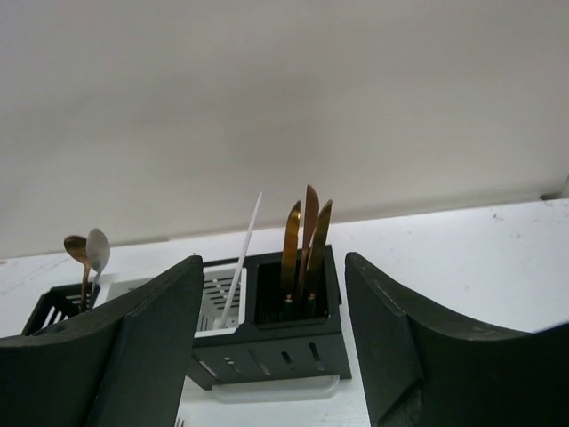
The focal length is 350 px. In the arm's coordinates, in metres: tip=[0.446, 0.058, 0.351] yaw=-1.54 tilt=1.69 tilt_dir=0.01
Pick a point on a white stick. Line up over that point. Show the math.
White stick: at (250, 231)
Spot straight below the gripper: below the image
Error right in the image ≈ -0.068 m
Error up in the image ≈ 0.175 m
Image right, in the arm's axes = (cos(yaw), sin(yaw)) = (cos(-1.54), sin(-1.54)) = (0.031, -1.000)
Image up, in the arm's axes = (-sin(yaw), cos(yaw)) = (1.000, 0.031)
Move = error right × image right + error up × image up = -0.068 × (0.031, -1.000) + 0.175 × (1.000, 0.031) = (0.173, 0.073) m
Goal = tip + move = (0.446, 0.058) + (0.173, 0.073) = (0.619, 0.131) m
Length of the move = √(0.173² + 0.073²) = 0.188 m
Lined up to begin with (within 0.02 m)? 0.188 ≥ 0.02, so no
